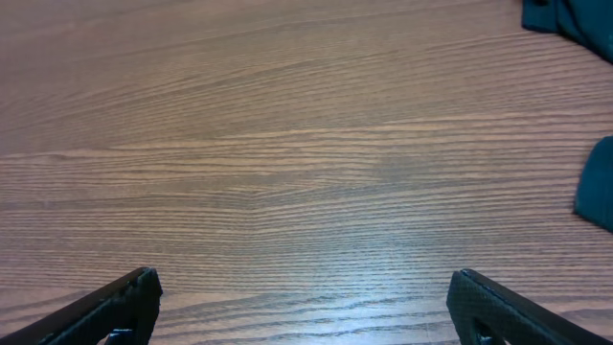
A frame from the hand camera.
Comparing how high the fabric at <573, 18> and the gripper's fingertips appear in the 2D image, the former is higher.
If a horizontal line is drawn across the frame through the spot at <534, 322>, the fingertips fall above it.
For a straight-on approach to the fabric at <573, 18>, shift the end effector 0.27 m to the right and 0.08 m up.
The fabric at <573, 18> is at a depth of 0.31 m.
